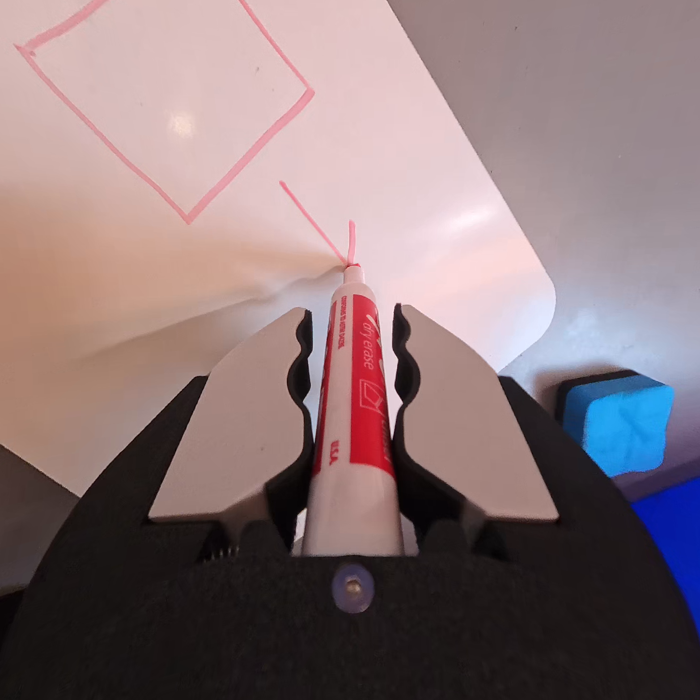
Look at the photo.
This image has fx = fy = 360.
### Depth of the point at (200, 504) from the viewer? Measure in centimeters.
About 6.5 cm

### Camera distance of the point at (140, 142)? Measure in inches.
About 5.1 in

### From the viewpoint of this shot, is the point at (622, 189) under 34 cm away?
Yes

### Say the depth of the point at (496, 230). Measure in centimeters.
About 16.3 cm

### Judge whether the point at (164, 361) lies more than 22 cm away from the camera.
No

